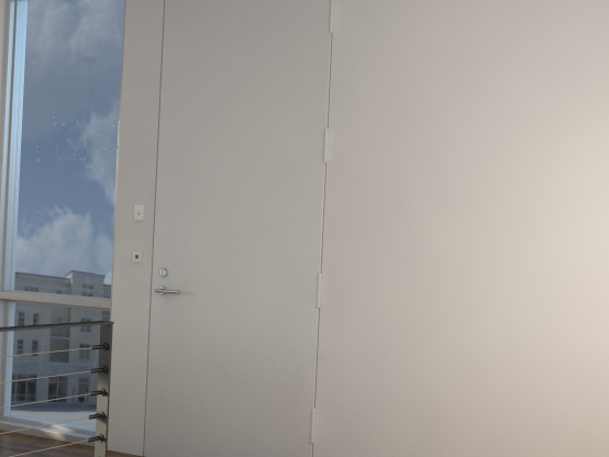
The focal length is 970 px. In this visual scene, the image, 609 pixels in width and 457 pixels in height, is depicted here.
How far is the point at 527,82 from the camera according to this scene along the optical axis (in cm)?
355

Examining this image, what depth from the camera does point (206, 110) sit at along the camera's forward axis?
4.34 meters

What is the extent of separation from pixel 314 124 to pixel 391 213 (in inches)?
20.4

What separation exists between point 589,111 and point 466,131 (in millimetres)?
478

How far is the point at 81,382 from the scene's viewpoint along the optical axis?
4803 millimetres

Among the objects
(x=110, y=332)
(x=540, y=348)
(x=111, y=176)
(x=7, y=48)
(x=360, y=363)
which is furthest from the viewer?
(x=7, y=48)

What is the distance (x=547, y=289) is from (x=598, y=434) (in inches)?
21.4

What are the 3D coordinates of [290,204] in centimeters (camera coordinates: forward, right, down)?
(408, -6, -10)

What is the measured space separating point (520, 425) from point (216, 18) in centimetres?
218

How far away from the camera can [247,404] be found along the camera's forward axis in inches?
164

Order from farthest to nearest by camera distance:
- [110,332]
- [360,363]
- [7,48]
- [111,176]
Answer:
1. [7,48]
2. [111,176]
3. [360,363]
4. [110,332]

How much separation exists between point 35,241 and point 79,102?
2.38 ft

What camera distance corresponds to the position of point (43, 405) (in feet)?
16.2

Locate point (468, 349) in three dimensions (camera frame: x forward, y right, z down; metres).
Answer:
(3.64, 0.62, 0.46)

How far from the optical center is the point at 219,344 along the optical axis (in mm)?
4252

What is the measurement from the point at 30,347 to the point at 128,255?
86 centimetres

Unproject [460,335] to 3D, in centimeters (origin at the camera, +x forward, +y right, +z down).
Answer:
(366, 59, 41)

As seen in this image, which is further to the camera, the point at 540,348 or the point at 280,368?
the point at 280,368

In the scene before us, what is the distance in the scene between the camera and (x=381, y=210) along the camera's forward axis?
3.86 m

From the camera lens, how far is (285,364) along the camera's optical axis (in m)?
4.07

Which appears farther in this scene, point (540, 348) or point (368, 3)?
point (368, 3)

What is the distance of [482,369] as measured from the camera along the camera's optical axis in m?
3.61

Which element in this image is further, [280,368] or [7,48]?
[7,48]
